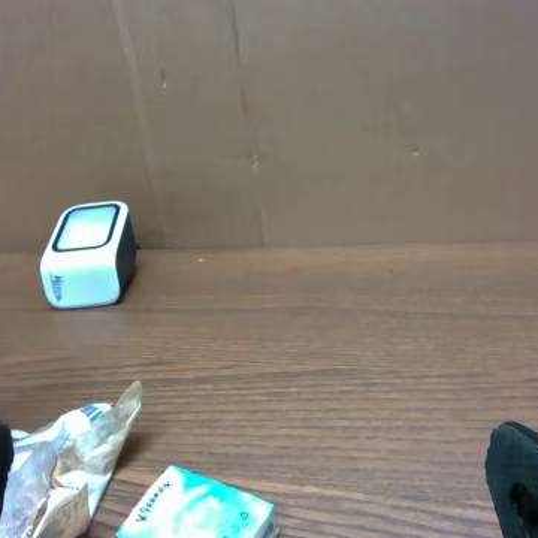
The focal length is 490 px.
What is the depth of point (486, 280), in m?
0.503
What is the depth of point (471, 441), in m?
0.317
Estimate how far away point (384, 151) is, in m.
0.566
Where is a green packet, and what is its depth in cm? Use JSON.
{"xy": [190, 507], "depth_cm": 26.5}
